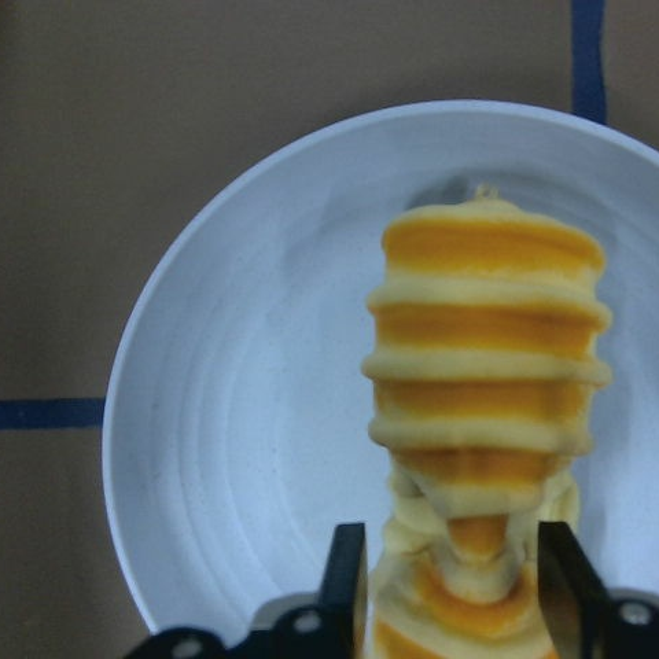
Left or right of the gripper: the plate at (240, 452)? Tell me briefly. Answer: From the hand's current position, the plate at (240, 452) is to the left.
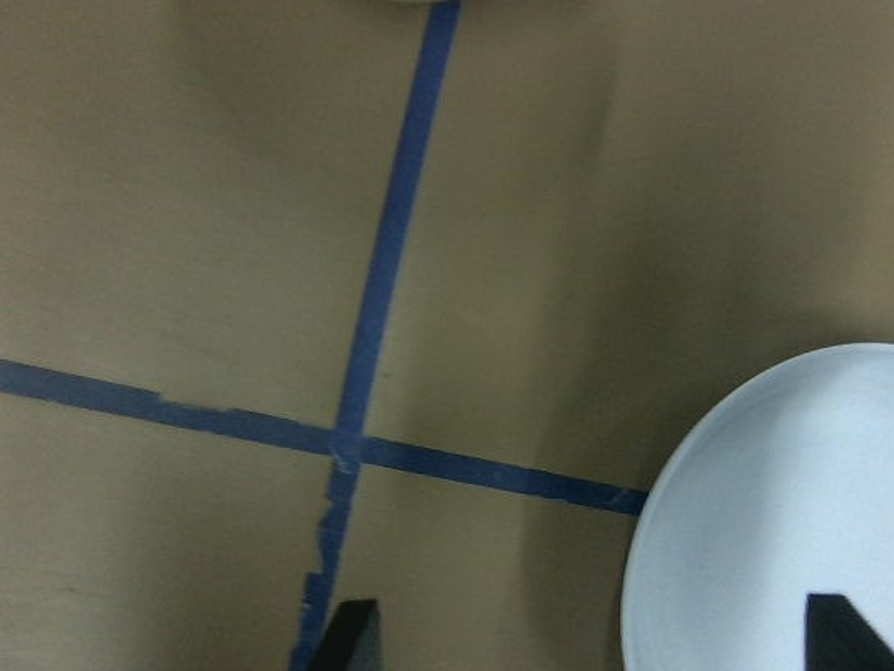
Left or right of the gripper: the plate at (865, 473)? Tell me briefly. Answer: From the hand's current position, the plate at (865, 473) is to the right.
